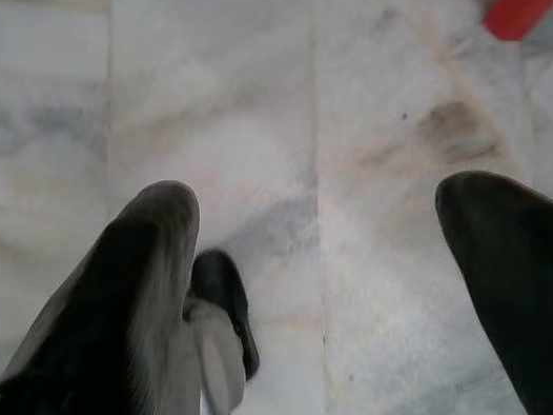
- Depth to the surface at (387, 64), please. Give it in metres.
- roughly 0.662 metres
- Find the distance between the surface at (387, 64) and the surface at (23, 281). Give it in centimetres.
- roughly 65.2 centimetres
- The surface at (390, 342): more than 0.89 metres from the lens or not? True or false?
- false
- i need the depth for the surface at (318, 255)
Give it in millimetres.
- roughly 647 millimetres
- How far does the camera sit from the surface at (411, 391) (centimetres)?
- roughly 64.7 centimetres
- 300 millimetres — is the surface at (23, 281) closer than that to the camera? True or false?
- false
